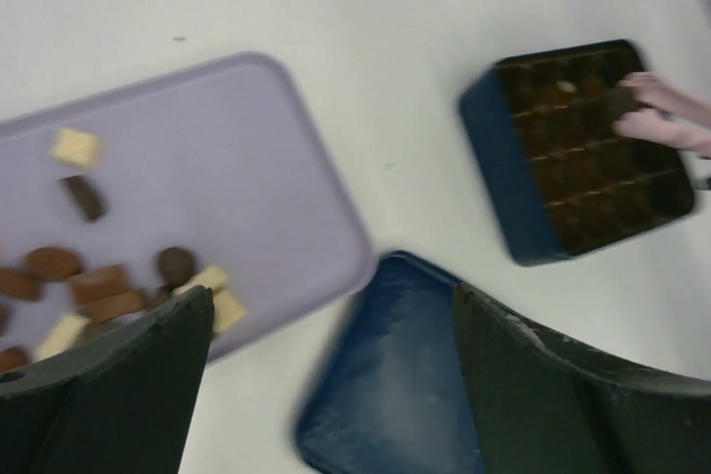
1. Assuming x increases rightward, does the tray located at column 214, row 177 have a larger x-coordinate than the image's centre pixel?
No
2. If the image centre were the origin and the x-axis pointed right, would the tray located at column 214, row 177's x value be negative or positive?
Negative
